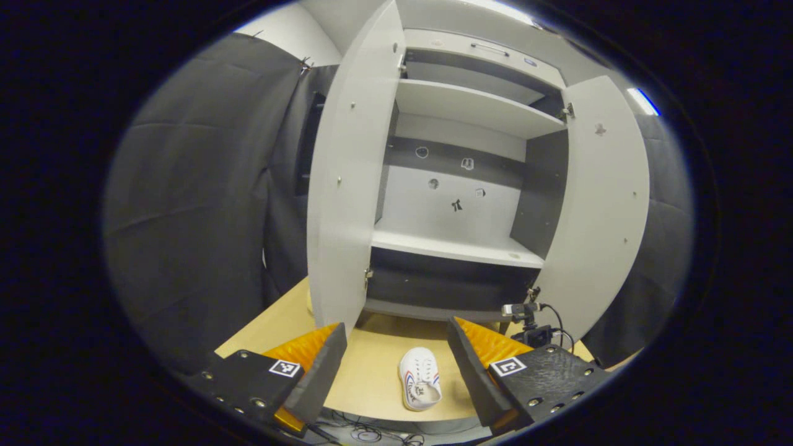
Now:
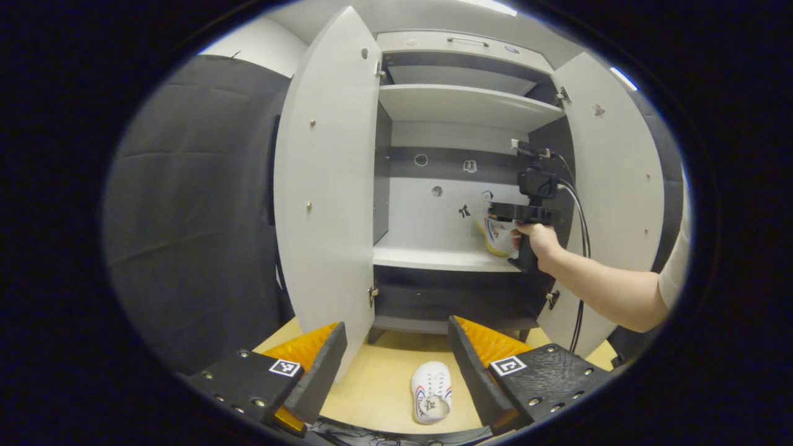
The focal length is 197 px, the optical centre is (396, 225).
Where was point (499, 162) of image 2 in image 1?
[495, 163]
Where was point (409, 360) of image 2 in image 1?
[395, 344]
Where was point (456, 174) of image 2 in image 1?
[454, 169]
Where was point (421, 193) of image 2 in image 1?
[418, 183]
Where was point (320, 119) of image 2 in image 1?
[357, 103]
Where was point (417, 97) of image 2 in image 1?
[430, 94]
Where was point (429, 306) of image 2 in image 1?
[416, 292]
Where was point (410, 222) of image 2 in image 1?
[404, 210]
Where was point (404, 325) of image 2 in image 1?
[394, 308]
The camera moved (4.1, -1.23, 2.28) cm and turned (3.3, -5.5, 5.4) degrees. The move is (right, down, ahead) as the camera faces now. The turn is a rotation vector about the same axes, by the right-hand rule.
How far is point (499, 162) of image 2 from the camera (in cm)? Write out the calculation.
Same point in image 1: (495, 163)
Lens distortion: too large to triangulate
Depth by eye: about 54.7 cm
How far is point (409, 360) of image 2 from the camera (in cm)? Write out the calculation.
Same point in image 1: (395, 344)
Lens distortion: too large to triangulate
Depth by eye: about 41.1 cm
